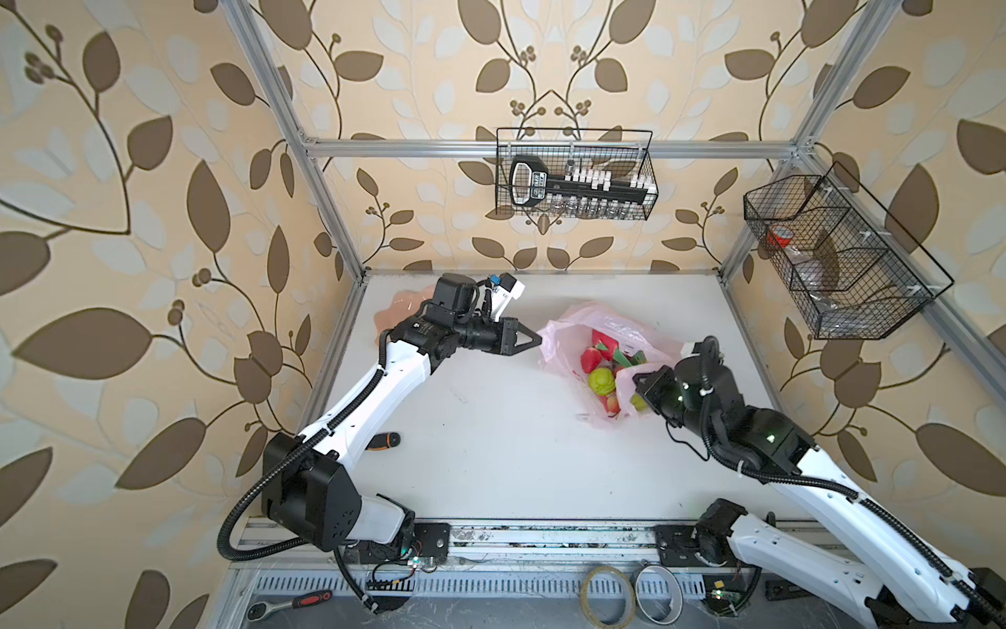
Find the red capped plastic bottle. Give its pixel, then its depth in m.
(776, 233), 0.887 m
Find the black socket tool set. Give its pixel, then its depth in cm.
(619, 198), 86.6 cm
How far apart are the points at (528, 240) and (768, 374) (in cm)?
76.9
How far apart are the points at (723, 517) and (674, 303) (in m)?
0.646
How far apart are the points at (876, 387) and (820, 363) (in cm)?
14.9
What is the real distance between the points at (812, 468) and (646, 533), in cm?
41.6
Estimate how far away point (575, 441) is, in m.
0.895
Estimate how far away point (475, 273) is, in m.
1.238
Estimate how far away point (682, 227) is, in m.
1.125
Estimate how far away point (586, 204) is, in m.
0.893
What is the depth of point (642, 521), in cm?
78.3
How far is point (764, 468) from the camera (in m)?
0.474
